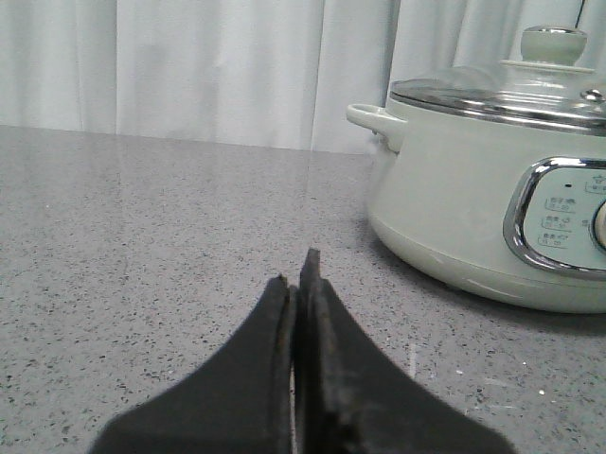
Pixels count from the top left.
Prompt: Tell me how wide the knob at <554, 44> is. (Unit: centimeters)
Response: 2.6

